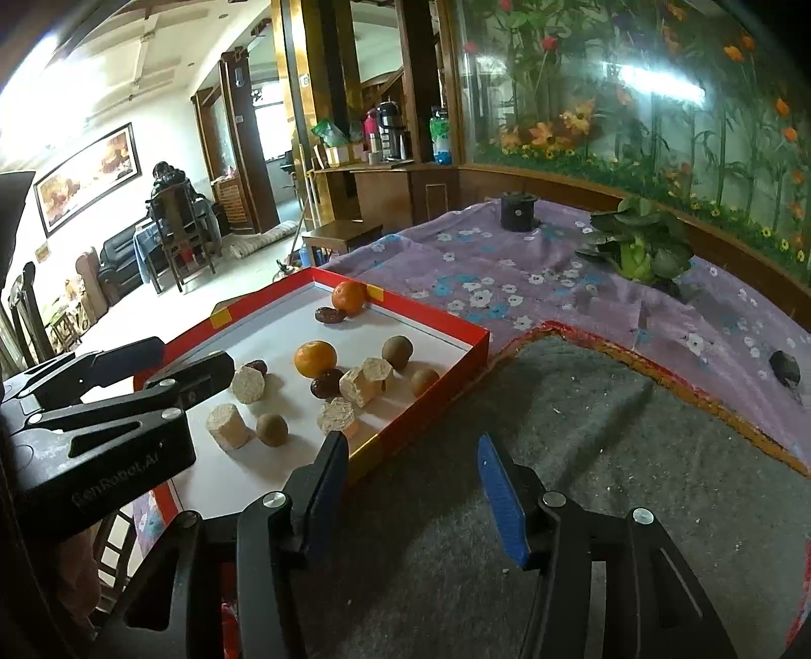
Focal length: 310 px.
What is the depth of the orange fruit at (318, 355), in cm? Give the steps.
Real span ≈ 3.3 cm
Opposite edges: (296, 368), (333, 347)
Span in the image = √((333 − 296)² + (368 − 347)²) = 43 px
Depth = focal length × real span / span in the image = 310 × 3.3 / 43 = 23.8 cm
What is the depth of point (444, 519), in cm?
15.7
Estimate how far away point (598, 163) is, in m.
0.911
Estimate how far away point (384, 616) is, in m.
0.119
